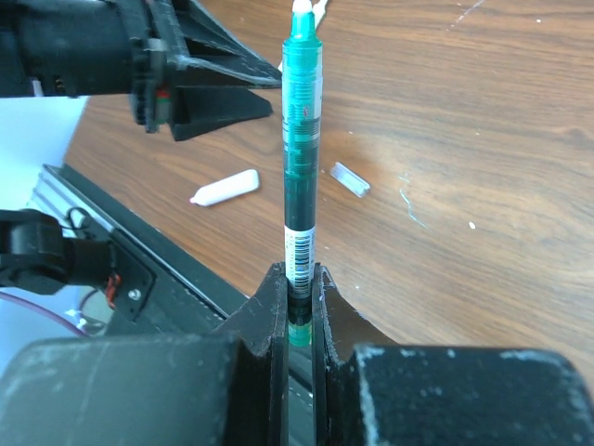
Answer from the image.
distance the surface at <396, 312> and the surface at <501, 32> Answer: The distance from the surface at <396, 312> to the surface at <501, 32> is 25.5 cm.
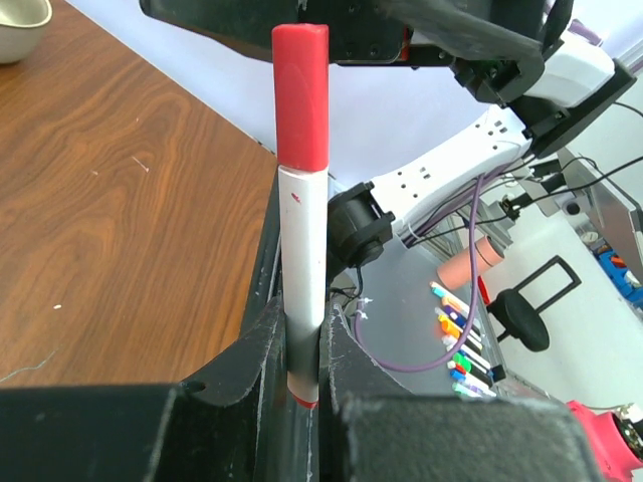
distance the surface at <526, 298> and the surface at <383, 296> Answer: The distance from the surface at <526, 298> to the surface at <383, 296> is 179.1 cm.
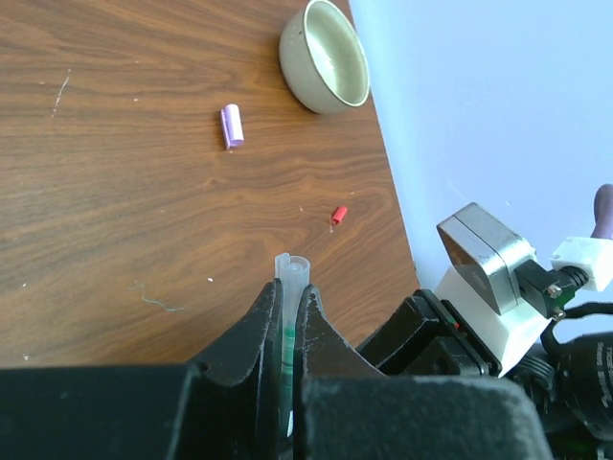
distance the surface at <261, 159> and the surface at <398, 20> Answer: The distance from the surface at <261, 159> to the surface at <398, 20> is 46.3 cm.
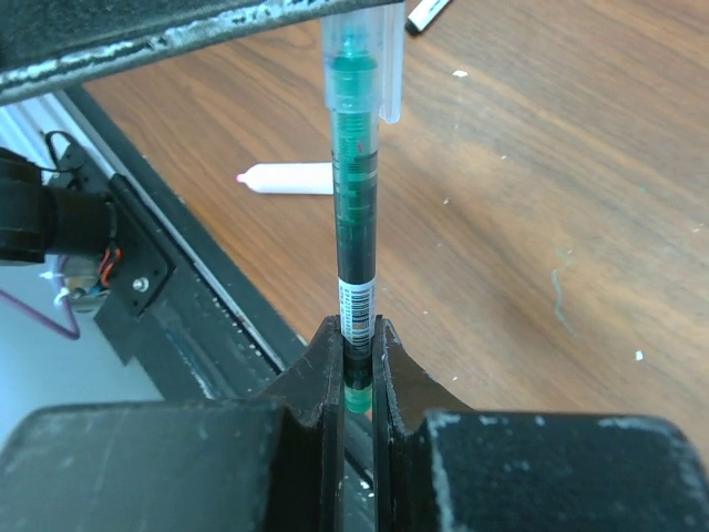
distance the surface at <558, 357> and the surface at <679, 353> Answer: The distance from the surface at <558, 357> to the surface at <679, 353> is 6.4 cm.
